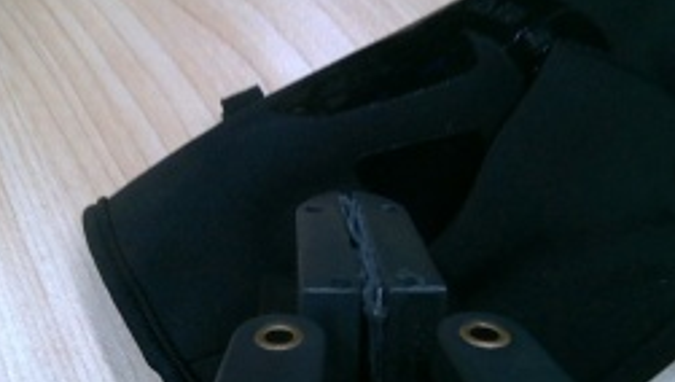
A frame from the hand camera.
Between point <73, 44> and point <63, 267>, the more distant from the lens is point <73, 44>.
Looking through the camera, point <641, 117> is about thirteen centimetres away.
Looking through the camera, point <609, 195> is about twelve centimetres away.
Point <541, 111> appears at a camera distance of thirteen centimetres.
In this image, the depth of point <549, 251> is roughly eleven centimetres.
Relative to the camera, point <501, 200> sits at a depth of eleven centimetres.
